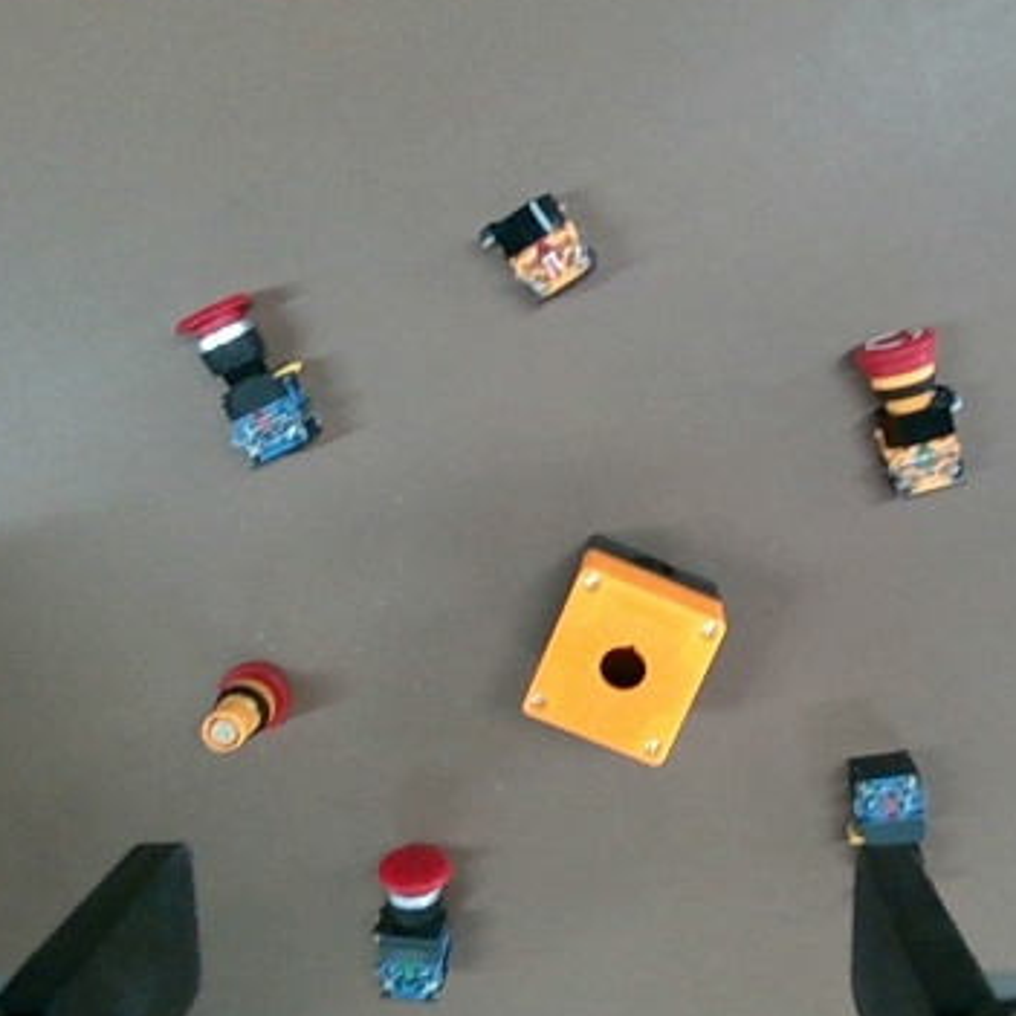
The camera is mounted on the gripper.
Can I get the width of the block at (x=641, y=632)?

Something like 0.072 m.

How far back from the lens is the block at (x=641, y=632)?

Around 0.515 m.

